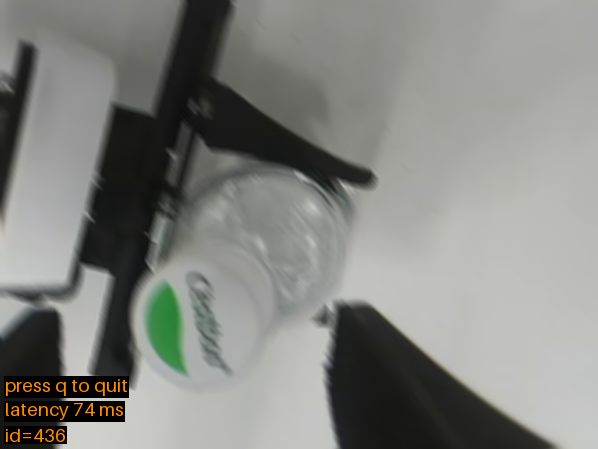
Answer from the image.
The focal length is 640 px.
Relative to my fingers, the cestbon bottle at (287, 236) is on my right.
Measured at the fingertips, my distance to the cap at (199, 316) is 0.022 meters.
